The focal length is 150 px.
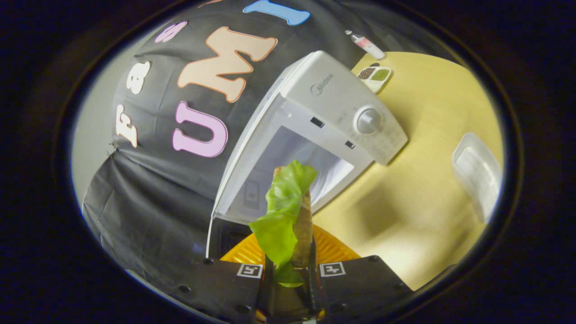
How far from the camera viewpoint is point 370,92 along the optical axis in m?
0.14

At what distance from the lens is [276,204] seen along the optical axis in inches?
4.55

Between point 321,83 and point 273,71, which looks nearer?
point 321,83

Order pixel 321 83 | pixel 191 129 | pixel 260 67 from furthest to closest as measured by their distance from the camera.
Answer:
1. pixel 191 129
2. pixel 260 67
3. pixel 321 83

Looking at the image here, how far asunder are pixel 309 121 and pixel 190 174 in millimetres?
800

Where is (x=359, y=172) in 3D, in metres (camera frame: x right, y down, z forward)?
(0.150, 0.017, 0.280)

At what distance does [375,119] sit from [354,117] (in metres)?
0.03

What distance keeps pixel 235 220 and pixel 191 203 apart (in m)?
0.63

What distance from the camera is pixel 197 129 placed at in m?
0.56

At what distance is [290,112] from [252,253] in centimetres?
17.9

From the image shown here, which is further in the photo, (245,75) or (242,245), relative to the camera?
(245,75)

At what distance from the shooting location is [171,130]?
52.2 centimetres

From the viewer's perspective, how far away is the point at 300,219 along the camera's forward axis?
0.11 meters

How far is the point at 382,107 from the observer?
0.512 ft

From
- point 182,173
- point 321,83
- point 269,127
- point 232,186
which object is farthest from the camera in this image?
point 182,173

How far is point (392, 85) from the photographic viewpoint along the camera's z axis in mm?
273

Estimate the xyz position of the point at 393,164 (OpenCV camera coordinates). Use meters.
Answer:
(0.209, -0.001, 0.234)

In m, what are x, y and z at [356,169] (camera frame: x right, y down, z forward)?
(0.138, 0.011, 0.274)

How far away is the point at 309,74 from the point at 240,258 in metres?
0.20

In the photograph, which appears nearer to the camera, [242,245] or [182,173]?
[242,245]

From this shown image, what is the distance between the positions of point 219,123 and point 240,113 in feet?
0.37

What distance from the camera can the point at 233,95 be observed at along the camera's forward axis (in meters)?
0.49

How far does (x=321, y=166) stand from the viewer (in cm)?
35.5
